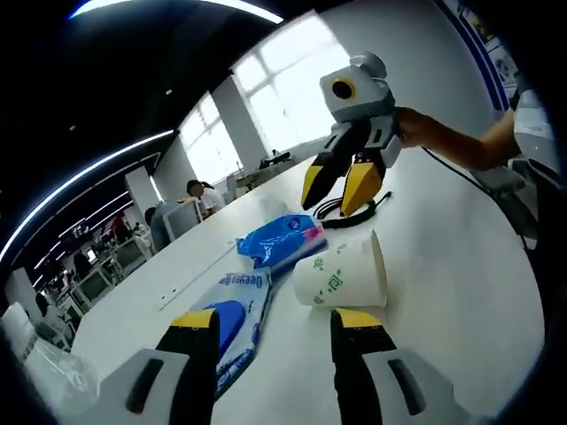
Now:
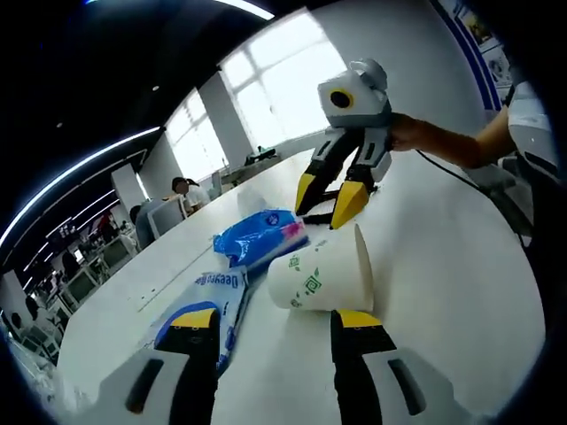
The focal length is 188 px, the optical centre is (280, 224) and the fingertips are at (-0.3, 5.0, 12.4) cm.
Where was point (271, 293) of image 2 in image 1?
[296, 291]
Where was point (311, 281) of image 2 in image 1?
[333, 279]
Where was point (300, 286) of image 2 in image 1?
[324, 284]
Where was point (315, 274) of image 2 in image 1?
[337, 273]
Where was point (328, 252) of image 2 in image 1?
[348, 254]
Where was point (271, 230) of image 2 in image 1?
[293, 234]
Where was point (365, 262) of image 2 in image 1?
[380, 263]
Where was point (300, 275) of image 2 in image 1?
[324, 274]
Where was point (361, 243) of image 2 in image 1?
[376, 246]
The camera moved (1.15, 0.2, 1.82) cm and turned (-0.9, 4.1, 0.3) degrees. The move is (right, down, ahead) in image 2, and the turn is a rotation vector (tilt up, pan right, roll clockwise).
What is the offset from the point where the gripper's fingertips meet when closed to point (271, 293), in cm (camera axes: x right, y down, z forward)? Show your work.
Match in image 1: (296, 291)
Lens distortion: too large to triangulate
Depth by eye ~ 15.9 cm
Right of the camera ~ -0.8 cm
Down from the camera ~ 6.2 cm
Offset = (right, down, depth) - fingertips = (-0.8, 6.2, 15.9) - (-0.3, 5.0, 12.4) = (-0.5, 1.2, 3.5) cm
Would closing now pinch that exact spot? no
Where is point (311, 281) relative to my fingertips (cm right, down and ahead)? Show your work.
Match in image 1: (333, 279)
Lens distortion: small
With the camera's turn undone = (333, 279) rotated by (0.9, -4.1, -0.3) degrees = (319, 275)
Shift in x = 319 - 311 = 8 px, too small to triangulate
Depth by eye ~ 13.5 cm
Right of the camera ~ 2.3 cm
Down from the camera ~ 4.3 cm
Offset = (right, down, depth) - fingertips = (2.3, 4.3, 13.5) - (-0.3, 5.0, 12.4) = (2.6, -0.7, 1.1) cm
Would closing now pinch that exact spot? maybe
